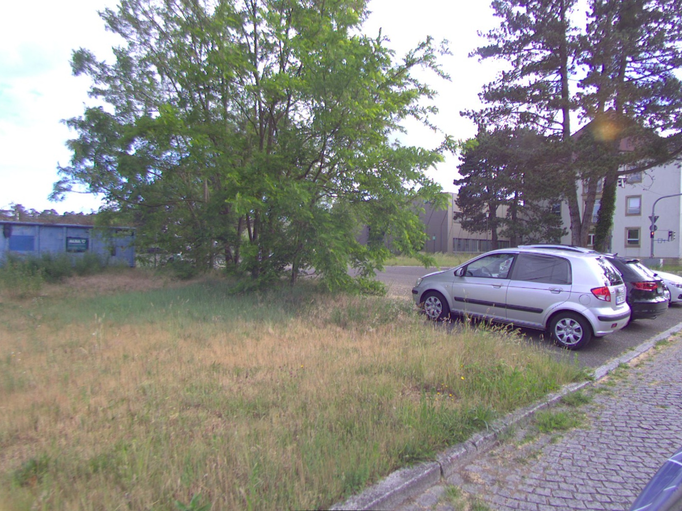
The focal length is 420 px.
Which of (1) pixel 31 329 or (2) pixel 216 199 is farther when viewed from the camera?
(2) pixel 216 199

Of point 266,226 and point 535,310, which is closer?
point 535,310

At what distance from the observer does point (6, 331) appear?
6.23 metres

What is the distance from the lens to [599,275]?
6397 mm

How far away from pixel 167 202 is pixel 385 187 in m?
6.85

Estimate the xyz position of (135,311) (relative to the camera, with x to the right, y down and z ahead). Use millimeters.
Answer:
(-3592, 943, 7430)

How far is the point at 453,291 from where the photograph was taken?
26.0 ft

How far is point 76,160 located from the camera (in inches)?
472

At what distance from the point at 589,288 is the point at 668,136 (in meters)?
19.6

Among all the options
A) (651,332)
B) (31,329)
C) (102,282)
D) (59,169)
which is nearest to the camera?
(31,329)

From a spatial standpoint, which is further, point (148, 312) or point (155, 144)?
point (155, 144)

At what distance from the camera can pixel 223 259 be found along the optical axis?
11182 mm

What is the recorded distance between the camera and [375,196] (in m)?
9.21

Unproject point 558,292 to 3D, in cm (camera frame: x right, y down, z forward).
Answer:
(343, 56, 667)

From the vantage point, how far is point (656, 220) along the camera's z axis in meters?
38.2

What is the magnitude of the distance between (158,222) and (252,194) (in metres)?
5.63

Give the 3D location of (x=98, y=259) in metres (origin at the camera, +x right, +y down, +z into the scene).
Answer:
(-7.24, 0.10, 12.67)

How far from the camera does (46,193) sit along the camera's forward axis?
1047 cm

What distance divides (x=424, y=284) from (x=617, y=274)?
3.30 meters

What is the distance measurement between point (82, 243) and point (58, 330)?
31.2 ft

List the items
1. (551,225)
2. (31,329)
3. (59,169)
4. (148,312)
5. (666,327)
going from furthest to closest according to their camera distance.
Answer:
(551,225) → (59,169) → (666,327) → (148,312) → (31,329)

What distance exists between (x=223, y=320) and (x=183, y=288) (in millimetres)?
2566

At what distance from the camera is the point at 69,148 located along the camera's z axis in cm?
1059
